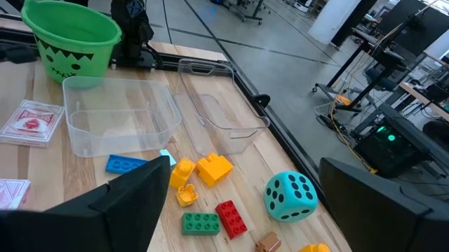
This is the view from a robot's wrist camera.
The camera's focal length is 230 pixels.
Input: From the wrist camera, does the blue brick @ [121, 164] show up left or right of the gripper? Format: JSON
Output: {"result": "left"}
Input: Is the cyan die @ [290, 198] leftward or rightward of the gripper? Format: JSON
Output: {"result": "right"}
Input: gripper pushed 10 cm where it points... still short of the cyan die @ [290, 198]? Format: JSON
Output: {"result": true}
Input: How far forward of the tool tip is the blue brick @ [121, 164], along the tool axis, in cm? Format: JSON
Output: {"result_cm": 27.1}
